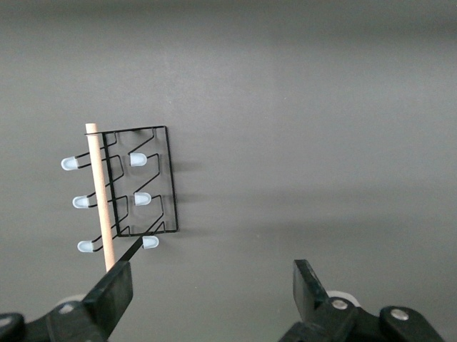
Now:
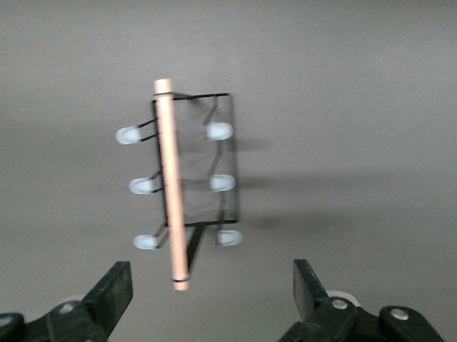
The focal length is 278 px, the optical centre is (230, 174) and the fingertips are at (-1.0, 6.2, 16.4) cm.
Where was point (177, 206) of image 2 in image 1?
[105, 217]
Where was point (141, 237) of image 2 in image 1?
[82, 243]
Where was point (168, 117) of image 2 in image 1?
[94, 151]
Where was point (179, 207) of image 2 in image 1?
[107, 218]
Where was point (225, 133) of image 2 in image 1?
[143, 161]
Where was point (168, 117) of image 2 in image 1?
[94, 150]
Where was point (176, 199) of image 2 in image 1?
[105, 211]
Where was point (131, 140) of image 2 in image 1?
[73, 167]
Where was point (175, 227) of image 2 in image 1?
[103, 234]
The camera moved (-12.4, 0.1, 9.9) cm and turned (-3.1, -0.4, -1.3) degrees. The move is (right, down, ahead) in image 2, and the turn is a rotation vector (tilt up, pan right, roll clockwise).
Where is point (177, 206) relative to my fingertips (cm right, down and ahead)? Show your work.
In image 1: (105, 217)
Lens distortion: small
Corrected for the turn = (105, 217) rotated by (3.1, 0.4, 1.3) degrees = (107, 199)
Parallax in x = 107 − 177 = -70 px
Pixels from centre = 107 − 230 = -123 px
Depth = (focal length × move right − pixels from centre × move ahead) / parallax = (278 × (-12.4) − (-123) × 9.9) / (-70) = (-3447.2 − (-1217.7)) / (-70) = -2229.5 / (-70) = 31.9 cm
Right of the camera = (x − centre x) × depth / focal length = (177 − 230) × 31.9 / 278 = -6.1 cm
Down from the camera = (y − centre y) × depth / focal length = (206 − 174) × 31.9 / 278 = 3.7 cm
From the fingertips = (right, down, depth) − fingertips = (-6.1, 3.7, 31.9) − (-1.0, 6.2, 16.4) = (-5.1, -2.5, 15.5) cm
Between the fingers? no
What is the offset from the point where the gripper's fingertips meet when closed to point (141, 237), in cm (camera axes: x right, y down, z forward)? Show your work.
In image 1: (82, 243)
Lens distortion: small
Corrected for the turn = (82, 243) rotated by (3.1, 0.4, 1.3) degrees = (85, 224)
Parallax in x = 85 − 141 = -56 px
Pixels from centre = 85 − 230 = -145 px
Depth = (focal length × move right − pixels from centre × move ahead) / parallax = (278 × (-12.4) − (-145) × 9.9) / (-56) = (-3447.2 − (-1435.5)) / (-56) = -2011.7 / (-56) = 35.9 cm
Right of the camera ≈ -11.6 cm
Down from the camera ≈ 8.3 cm
From the fingertips = (right, down, depth) − fingertips = (-11.6, 8.3, 35.9) − (-1.0, 6.2, 16.4) = (-10.6, 2.1, 19.5) cm
Between the fingers? no
